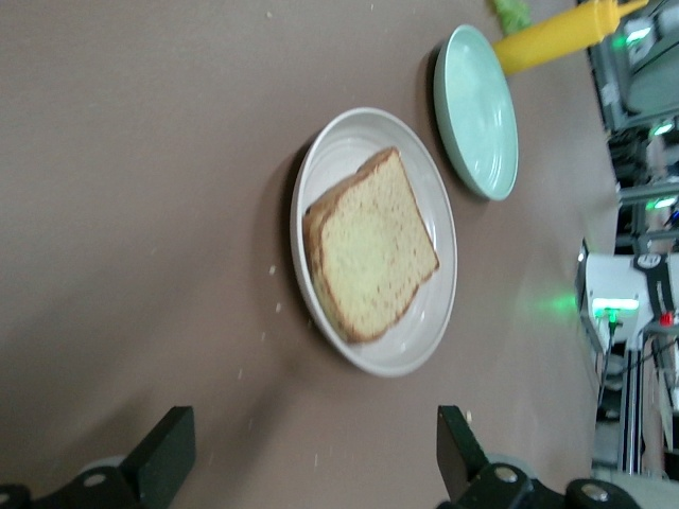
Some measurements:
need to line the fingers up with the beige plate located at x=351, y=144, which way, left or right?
Right
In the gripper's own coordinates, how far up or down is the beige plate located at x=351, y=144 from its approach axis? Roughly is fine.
14 centimetres up
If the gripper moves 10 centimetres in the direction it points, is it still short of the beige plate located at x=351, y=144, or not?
Yes
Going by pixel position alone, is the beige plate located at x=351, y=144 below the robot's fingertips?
No
